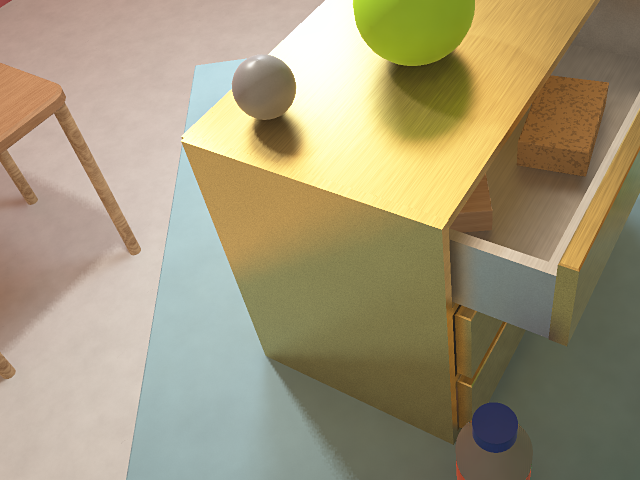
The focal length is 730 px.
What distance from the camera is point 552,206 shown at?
0.515 m

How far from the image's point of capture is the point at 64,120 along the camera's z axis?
1443mm

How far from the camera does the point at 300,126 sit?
1.604 feet

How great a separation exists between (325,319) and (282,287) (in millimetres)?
42

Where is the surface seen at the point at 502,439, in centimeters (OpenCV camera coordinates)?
(11.8, 12.9, 46.4)

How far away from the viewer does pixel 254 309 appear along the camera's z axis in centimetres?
62.9

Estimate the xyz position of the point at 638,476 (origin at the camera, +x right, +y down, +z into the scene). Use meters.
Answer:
(0.249, 0.185, 0.556)

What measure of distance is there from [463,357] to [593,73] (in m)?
0.277

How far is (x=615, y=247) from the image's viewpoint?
0.709m

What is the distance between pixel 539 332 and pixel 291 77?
22.9 centimetres

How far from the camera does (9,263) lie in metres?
1.785

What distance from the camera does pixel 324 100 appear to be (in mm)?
504

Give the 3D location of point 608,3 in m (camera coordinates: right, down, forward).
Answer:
(0.241, -0.197, 0.594)

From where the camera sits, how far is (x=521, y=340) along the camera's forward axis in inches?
25.81

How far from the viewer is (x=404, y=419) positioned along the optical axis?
618mm
